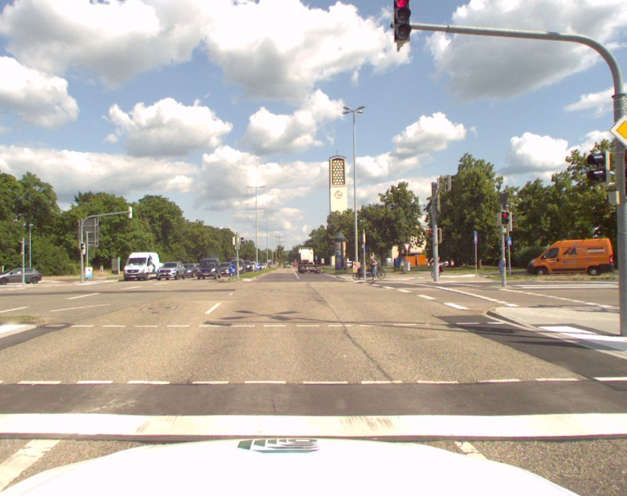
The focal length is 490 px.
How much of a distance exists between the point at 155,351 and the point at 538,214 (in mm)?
51278

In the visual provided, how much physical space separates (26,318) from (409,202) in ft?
155

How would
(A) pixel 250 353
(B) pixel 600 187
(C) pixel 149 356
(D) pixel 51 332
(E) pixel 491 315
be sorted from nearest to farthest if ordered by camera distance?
(C) pixel 149 356 → (A) pixel 250 353 → (D) pixel 51 332 → (E) pixel 491 315 → (B) pixel 600 187

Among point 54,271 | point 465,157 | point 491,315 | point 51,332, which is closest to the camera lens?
point 51,332

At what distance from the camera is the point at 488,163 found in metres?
58.0

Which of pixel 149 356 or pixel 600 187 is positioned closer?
pixel 149 356

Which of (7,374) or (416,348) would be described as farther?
(416,348)

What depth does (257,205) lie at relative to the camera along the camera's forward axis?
190 feet

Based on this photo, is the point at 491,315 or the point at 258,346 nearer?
the point at 258,346

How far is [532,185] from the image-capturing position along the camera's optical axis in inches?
2394

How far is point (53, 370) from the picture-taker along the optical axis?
244 inches

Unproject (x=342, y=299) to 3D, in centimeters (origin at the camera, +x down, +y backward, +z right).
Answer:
(171, -1662, 89)

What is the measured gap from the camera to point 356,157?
4195cm

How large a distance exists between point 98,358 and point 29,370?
96 centimetres

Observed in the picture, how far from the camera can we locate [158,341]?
8430 mm

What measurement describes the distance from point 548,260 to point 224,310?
1090 inches

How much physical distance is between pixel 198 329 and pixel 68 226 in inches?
2324

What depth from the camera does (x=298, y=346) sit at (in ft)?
26.5

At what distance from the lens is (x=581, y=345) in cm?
816

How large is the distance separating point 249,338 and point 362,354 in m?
2.36

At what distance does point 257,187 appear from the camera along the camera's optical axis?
57741 mm

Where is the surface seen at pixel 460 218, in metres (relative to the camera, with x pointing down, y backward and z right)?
(-3.30, -57.03, 16.37)

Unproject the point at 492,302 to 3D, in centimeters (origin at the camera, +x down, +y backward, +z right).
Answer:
(159, -1493, 520)
